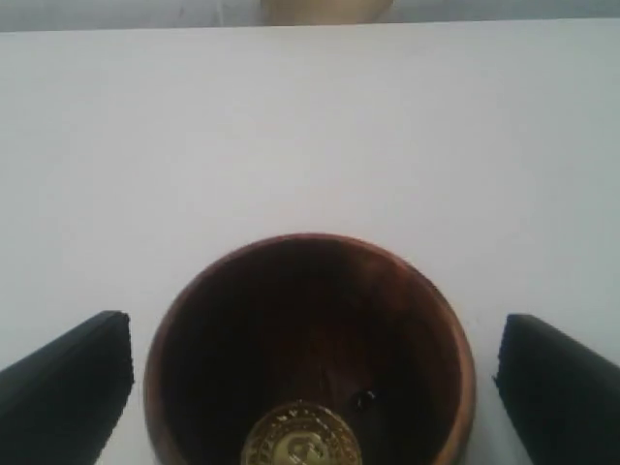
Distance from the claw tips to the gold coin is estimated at 5 cm.
